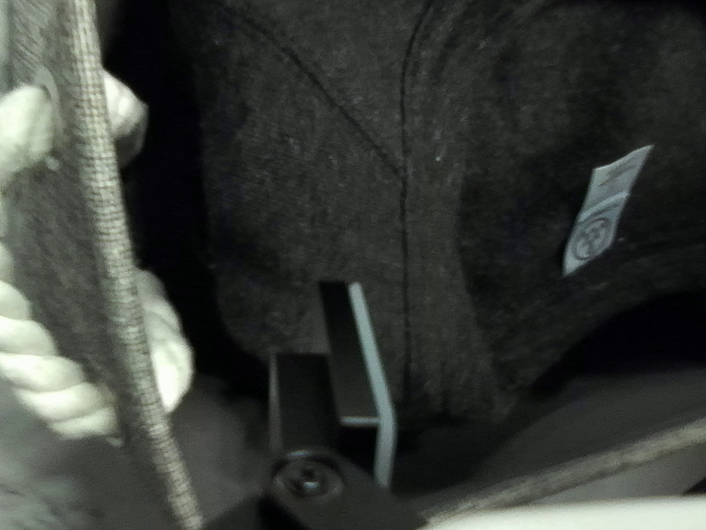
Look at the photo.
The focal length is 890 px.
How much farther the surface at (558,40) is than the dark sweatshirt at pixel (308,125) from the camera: 54 millimeters.
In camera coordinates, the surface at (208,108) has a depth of 216 millimeters.
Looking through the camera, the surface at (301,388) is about 129 millimeters away.
